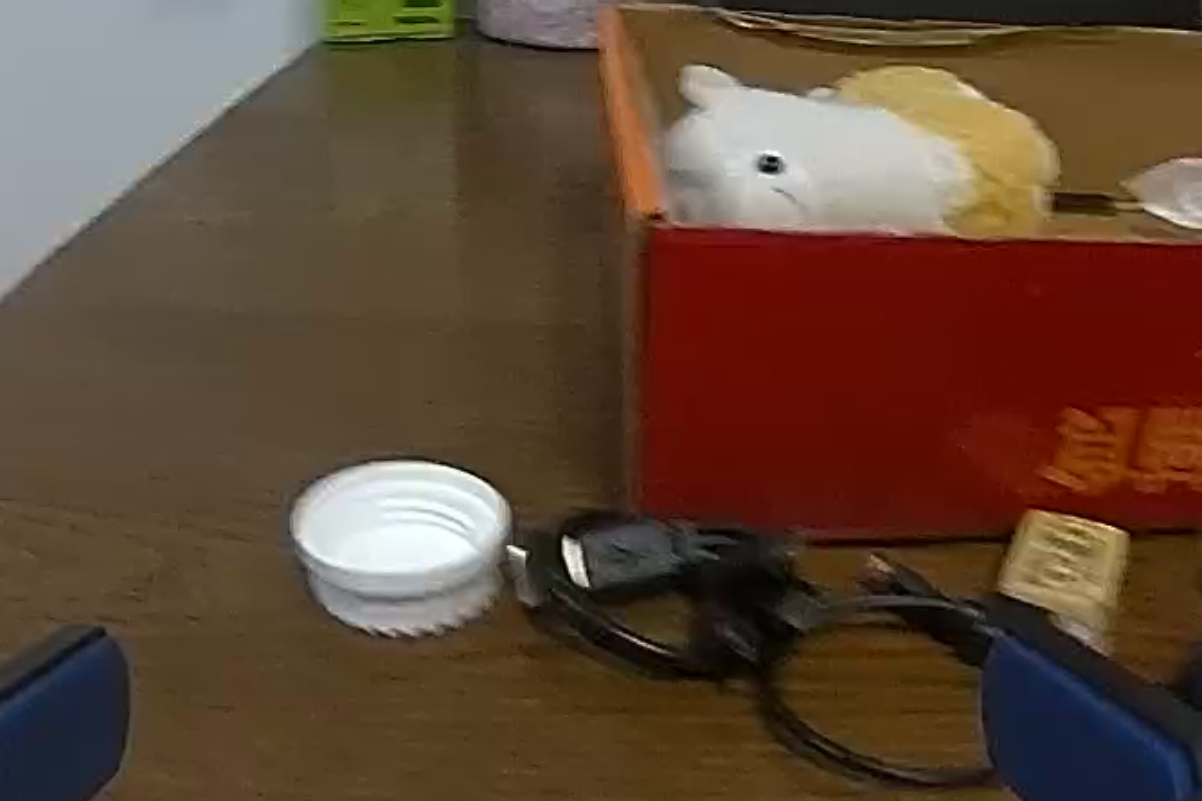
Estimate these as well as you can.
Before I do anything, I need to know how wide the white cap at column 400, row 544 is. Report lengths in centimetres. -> About 4.2 centimetres.
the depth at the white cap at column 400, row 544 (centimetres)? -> Roughly 25.5 centimetres.
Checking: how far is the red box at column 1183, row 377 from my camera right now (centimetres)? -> 25.7 centimetres or so.
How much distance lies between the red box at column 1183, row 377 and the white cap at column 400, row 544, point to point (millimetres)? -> About 163 millimetres apart.
